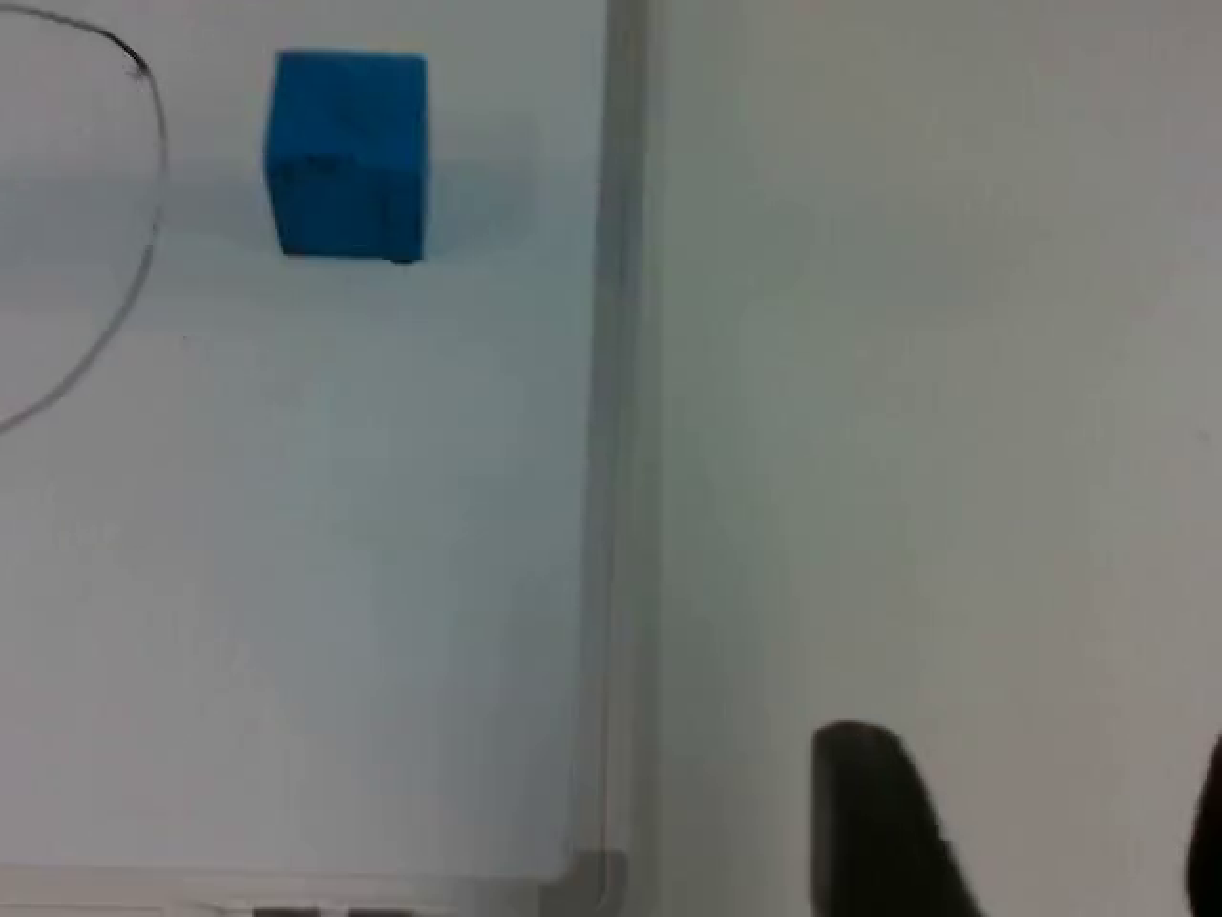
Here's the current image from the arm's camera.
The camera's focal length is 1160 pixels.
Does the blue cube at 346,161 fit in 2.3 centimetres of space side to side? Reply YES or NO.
NO
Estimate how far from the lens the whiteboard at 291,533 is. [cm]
~36.5 centimetres
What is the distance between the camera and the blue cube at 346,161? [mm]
~371 millimetres
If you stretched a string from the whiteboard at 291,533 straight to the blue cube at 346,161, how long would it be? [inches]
~4.7 inches
